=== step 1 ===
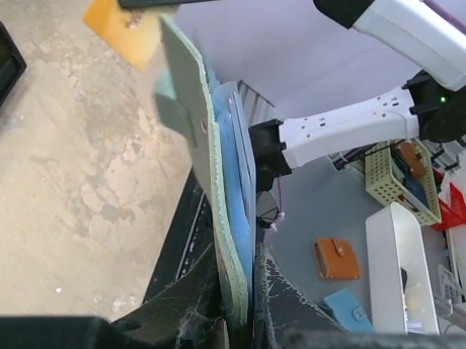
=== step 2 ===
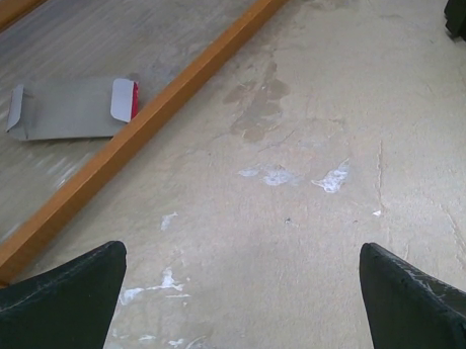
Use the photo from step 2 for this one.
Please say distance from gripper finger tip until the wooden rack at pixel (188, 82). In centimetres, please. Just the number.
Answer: 15.2
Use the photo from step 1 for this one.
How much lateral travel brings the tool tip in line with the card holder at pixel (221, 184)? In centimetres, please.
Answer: left: 0.4
